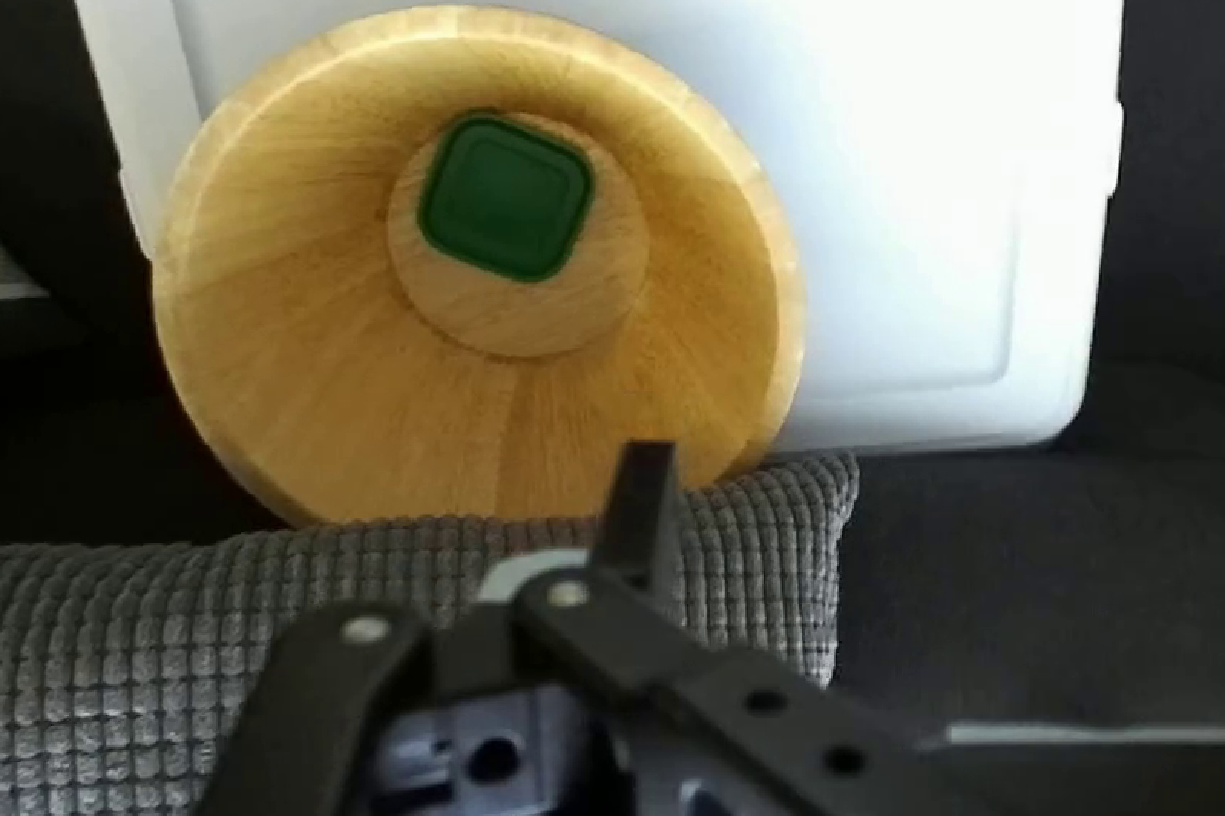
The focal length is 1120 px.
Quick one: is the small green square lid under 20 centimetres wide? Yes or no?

Yes.

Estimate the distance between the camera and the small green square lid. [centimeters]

Around 66.0 centimetres.

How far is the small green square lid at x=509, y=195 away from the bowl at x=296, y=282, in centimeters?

Around 12.8 centimetres.

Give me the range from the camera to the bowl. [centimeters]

Around 60.8 centimetres.

